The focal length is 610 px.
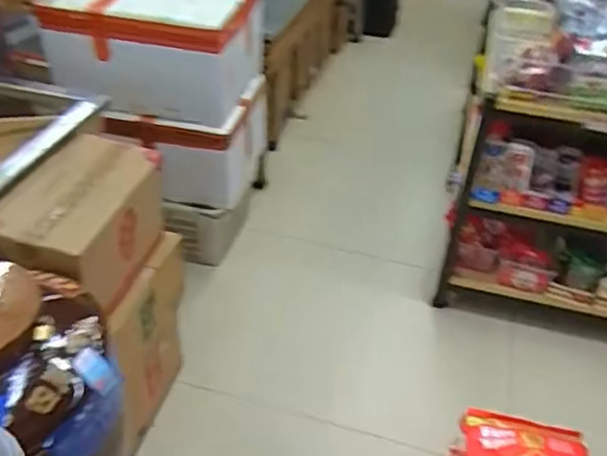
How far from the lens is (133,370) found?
1.55 metres

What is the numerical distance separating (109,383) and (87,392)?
0.124 ft

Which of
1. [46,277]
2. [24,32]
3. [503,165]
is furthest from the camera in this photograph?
[24,32]

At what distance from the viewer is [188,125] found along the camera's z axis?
2.08 m

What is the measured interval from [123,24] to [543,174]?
1.42 m

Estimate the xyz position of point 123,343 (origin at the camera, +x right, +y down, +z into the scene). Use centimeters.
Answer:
(-45.2, 29.0, 154.1)

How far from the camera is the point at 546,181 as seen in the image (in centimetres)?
202.7

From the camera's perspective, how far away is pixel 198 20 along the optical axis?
7.133 feet

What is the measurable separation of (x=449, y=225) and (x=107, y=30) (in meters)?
1.32

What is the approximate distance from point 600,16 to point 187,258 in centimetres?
175.5

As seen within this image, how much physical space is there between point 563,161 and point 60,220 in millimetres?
1576

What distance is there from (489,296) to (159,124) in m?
1.31

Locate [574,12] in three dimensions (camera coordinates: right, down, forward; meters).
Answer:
(0.977, -0.773, 2.195)

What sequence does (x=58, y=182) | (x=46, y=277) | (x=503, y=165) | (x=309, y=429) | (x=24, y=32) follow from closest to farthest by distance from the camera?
1. (x=46, y=277)
2. (x=58, y=182)
3. (x=309, y=429)
4. (x=503, y=165)
5. (x=24, y=32)

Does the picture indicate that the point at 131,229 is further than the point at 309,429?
No

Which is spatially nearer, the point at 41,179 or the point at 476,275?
the point at 41,179

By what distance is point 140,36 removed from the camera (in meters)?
1.81

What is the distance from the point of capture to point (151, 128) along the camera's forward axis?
2046 mm

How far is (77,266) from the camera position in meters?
1.22

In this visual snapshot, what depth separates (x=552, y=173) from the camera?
2.04 m

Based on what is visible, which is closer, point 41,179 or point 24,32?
point 41,179

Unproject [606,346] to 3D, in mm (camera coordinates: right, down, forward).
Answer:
(1138, 445, 2289)

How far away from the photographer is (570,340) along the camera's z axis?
2.31 meters
